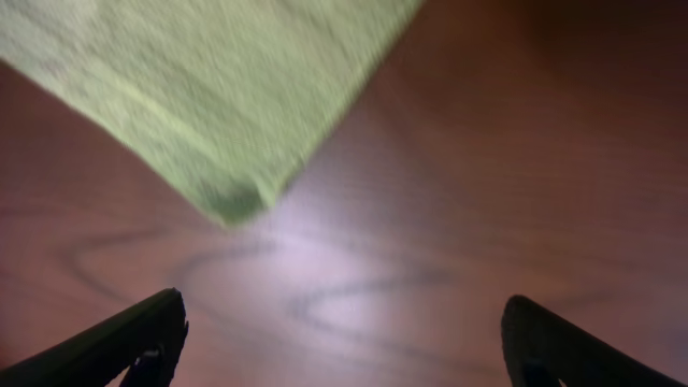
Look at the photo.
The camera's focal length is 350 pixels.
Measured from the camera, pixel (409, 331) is 23cm away.
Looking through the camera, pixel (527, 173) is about 19cm away.
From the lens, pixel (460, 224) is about 20cm away.
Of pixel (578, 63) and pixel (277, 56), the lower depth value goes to pixel (578, 63).
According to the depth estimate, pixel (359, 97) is 20cm from the camera.
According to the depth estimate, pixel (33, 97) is 24cm from the camera.
